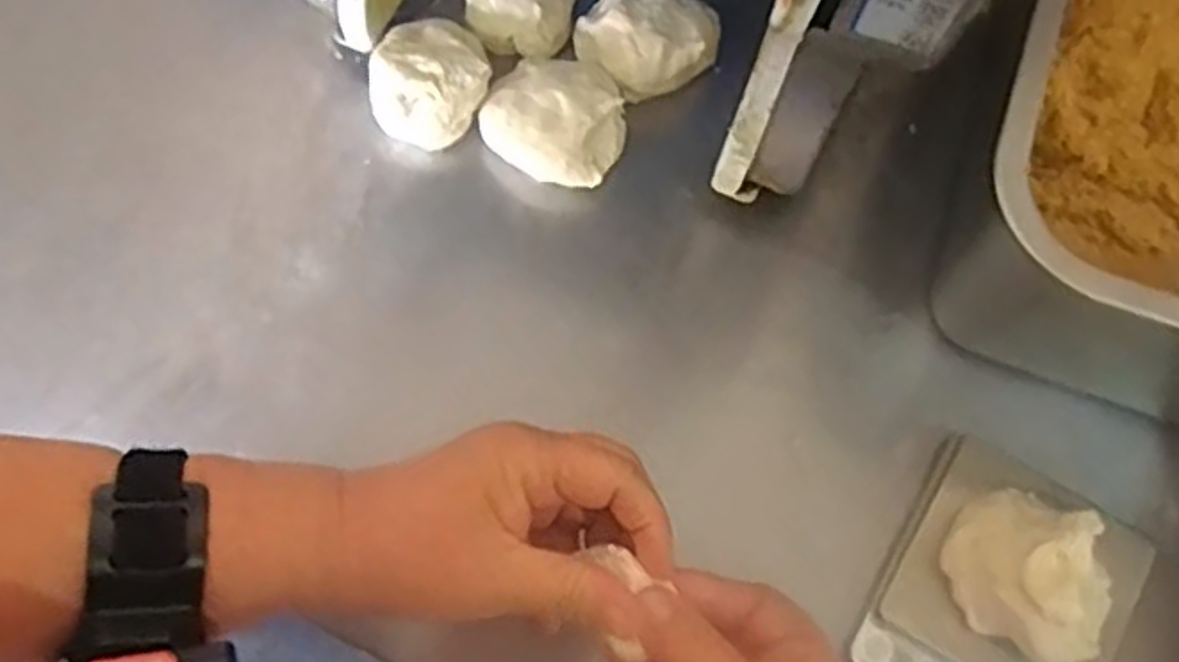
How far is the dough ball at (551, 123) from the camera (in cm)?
54.7
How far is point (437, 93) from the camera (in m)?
0.528
